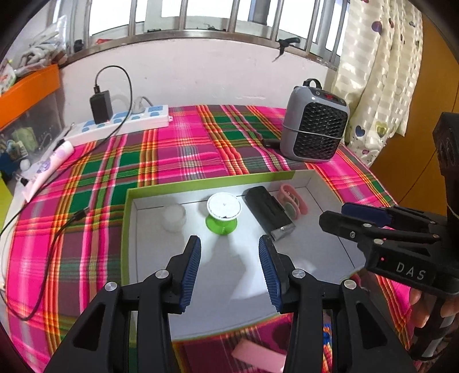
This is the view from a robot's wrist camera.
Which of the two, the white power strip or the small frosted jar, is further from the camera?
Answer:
white power strip
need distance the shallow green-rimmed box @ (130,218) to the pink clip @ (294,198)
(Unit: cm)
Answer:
19.0
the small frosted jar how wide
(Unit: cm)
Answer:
2.4
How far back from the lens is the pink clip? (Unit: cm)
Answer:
21.0
